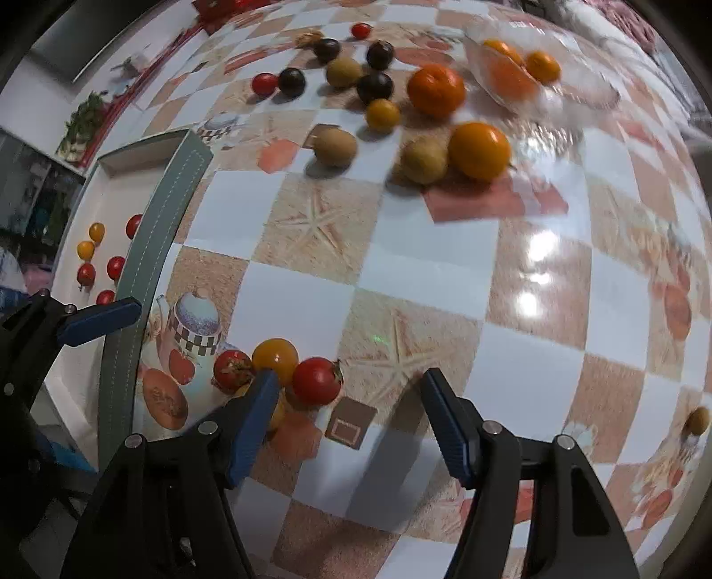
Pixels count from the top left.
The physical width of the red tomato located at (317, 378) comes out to 0.023 m.
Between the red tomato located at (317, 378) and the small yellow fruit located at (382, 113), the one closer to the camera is the red tomato.
